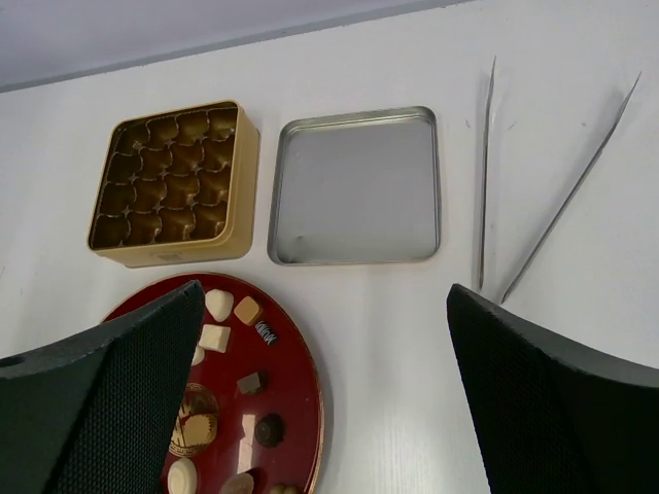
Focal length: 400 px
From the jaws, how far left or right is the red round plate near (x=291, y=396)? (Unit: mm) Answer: From here, 35 mm left.
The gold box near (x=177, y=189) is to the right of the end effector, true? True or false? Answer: False
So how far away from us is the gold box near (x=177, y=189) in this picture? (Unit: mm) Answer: About 474 mm.
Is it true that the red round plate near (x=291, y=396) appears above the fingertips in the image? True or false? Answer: False.
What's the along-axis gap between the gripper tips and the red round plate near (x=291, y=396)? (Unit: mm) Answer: 56 mm ahead.
